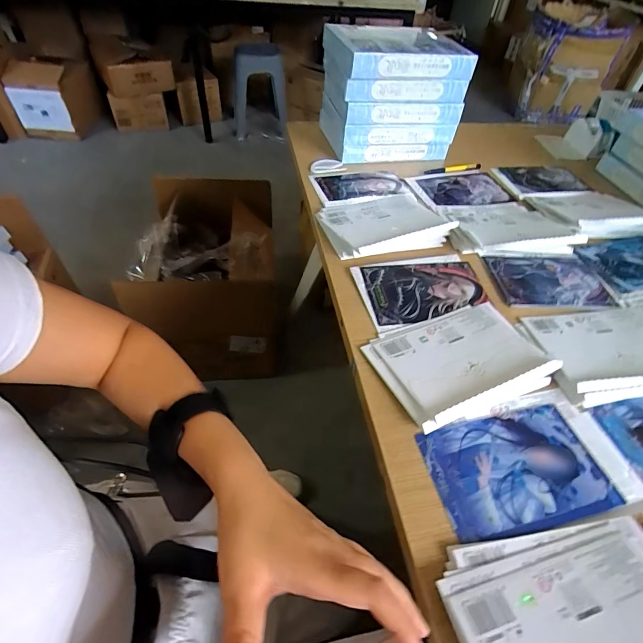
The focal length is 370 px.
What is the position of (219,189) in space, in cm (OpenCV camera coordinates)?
(-34.7, -45.0, 126.7)

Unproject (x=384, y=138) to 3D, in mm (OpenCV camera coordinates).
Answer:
(127, -372, 754)

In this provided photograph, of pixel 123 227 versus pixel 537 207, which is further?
pixel 123 227

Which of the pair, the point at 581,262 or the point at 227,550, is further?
the point at 581,262

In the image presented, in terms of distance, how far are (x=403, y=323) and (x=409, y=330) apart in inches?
0.68

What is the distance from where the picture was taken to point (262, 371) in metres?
1.251

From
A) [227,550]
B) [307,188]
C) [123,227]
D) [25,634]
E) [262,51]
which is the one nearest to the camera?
[25,634]

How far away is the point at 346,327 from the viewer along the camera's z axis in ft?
1.558

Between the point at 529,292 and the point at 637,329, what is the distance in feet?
0.455

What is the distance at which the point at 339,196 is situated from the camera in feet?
2.221

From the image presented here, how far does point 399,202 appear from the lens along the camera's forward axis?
0.652 m

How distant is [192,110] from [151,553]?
8.917ft

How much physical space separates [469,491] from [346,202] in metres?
0.499

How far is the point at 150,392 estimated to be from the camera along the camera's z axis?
0.300 m

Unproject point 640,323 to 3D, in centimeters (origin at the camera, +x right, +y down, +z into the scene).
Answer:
(43.4, 0.3, 50.5)

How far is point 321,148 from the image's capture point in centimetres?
81.7

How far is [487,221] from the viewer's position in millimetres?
643

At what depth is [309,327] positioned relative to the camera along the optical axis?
1308 mm

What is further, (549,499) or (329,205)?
(329,205)

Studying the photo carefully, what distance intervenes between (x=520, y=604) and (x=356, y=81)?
0.753 metres

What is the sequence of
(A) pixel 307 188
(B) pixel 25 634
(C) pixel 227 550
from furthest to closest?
1. (A) pixel 307 188
2. (C) pixel 227 550
3. (B) pixel 25 634

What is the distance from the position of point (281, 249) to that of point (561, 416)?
4.567 ft

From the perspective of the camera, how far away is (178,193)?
1.284m
